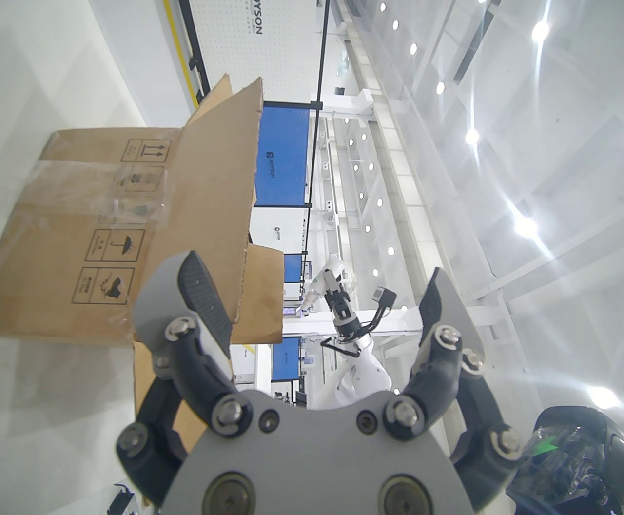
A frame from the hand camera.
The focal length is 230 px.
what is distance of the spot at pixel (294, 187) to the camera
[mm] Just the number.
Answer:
3144
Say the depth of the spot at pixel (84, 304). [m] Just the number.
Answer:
0.20
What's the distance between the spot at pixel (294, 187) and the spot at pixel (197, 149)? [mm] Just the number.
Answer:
3022
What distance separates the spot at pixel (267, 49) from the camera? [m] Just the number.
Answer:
1.82
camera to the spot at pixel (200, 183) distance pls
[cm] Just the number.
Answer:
23
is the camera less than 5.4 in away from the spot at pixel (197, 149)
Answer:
No.
